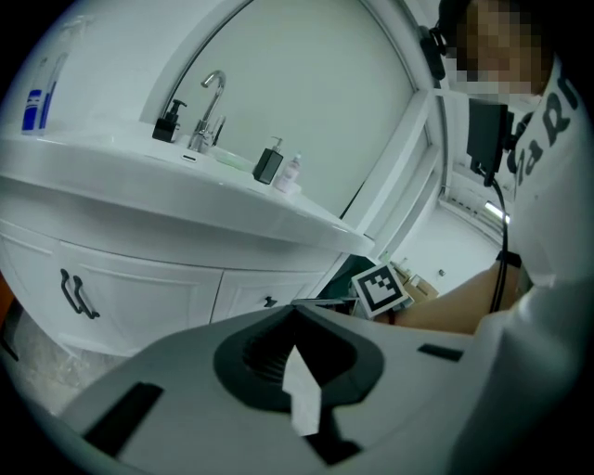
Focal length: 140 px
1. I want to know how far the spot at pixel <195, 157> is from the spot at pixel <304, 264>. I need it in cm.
47.7 centimetres
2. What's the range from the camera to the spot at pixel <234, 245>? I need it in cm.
20.9 centimetres
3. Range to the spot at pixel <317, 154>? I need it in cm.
90.2 centimetres
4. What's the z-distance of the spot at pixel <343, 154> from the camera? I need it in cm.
99.8 centimetres
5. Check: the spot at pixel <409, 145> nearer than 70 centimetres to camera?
Nope
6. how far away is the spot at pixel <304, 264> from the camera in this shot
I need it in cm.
33.1 centimetres
